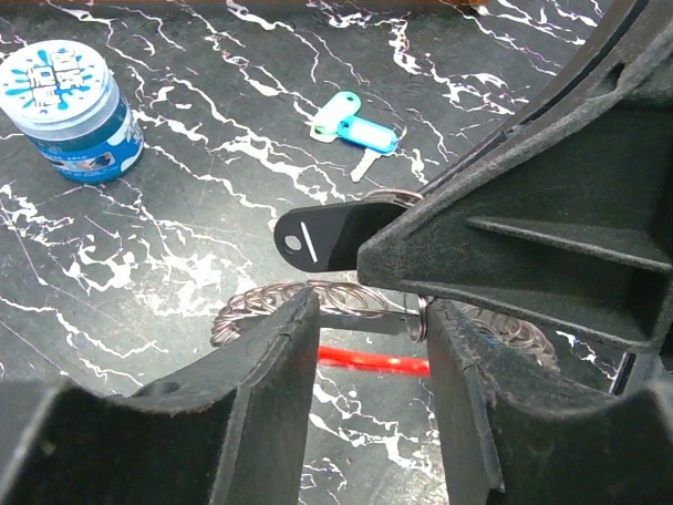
Prompt: If the camera rolled a full turn around its lens axis, which side of the image would the round blue tin @ 60,98 be on, right or left?
Response: left

Prompt: Would the centre of the photo get closer to the round blue tin @ 60,98 if the round blue tin @ 60,98 were nudged slightly rightward?
Response: yes

